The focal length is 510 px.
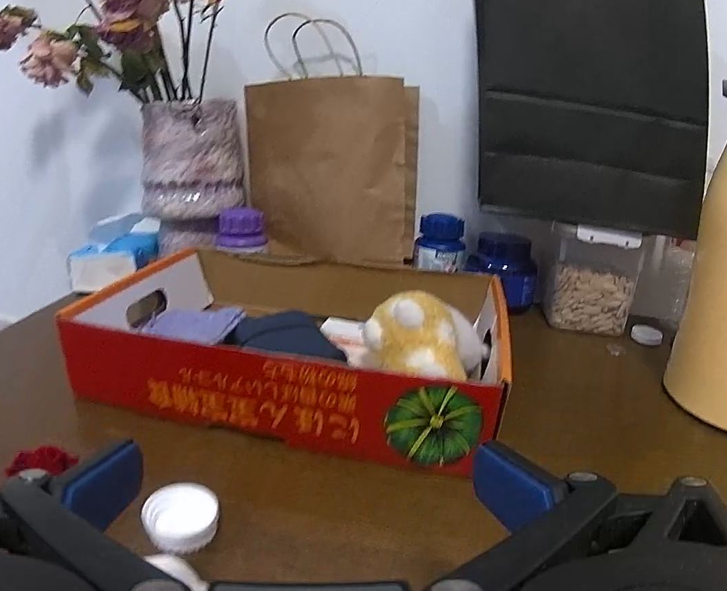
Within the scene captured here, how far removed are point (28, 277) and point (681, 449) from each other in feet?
3.379

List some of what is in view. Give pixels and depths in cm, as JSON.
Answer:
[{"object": "white screw cap", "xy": [180, 518], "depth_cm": 23.1}]

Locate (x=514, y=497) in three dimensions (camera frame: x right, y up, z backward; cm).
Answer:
(3.5, -4.5, -10.5)

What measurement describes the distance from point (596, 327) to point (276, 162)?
425 mm

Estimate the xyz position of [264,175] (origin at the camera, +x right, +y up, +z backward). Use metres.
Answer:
(-0.121, 0.151, -0.613)

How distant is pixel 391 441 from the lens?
11.94 inches

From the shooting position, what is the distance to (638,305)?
2.018 ft

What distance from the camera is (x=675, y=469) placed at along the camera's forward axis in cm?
30.7

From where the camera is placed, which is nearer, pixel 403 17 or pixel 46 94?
pixel 403 17

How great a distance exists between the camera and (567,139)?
47.7 centimetres

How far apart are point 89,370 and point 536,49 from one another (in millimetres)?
512

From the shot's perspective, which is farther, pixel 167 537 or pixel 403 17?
pixel 403 17

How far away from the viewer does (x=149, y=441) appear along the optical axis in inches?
12.46

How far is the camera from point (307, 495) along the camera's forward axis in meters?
0.282

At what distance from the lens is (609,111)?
18.07 inches

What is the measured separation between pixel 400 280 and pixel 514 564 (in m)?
0.444

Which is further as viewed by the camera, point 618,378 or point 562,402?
point 618,378

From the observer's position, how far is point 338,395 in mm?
299
